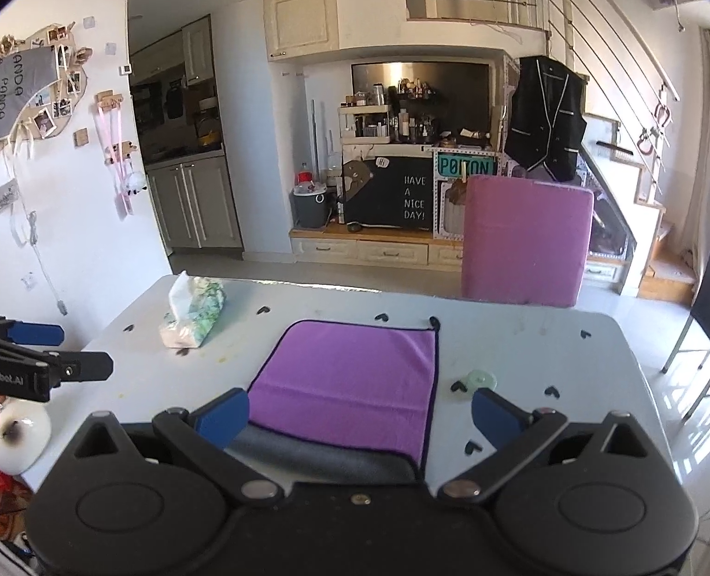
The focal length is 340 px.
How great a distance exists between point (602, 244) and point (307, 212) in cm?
208.6

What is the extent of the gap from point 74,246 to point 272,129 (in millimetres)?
1524

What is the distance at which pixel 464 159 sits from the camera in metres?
1.875

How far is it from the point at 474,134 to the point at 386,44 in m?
0.842

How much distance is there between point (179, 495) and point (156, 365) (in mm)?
664

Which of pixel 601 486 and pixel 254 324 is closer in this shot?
pixel 601 486

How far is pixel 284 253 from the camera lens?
2.570m

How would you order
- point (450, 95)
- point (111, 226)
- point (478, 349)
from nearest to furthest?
1. point (478, 349)
2. point (111, 226)
3. point (450, 95)

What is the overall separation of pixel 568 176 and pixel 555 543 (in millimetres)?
2127

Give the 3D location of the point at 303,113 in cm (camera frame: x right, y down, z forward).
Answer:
(-39.5, -134.6, 238.2)

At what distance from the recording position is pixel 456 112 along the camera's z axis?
6.882ft

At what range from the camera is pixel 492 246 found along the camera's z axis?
71.49 inches

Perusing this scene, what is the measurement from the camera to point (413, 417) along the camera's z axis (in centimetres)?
46.6

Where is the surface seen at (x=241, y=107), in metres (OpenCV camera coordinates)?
(-0.776, -1.239, 2.031)

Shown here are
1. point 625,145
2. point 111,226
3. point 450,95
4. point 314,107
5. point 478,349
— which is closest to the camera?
point 478,349

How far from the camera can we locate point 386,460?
0.391 meters

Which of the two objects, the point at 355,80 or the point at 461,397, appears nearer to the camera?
the point at 461,397

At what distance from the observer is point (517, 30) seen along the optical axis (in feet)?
4.369

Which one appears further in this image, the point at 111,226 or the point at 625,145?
the point at 625,145

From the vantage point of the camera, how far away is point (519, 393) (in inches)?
18.95

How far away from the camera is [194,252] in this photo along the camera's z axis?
9.677 ft

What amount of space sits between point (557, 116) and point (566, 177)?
369mm

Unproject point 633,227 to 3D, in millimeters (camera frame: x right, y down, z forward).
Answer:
(1819, -427, 1691)
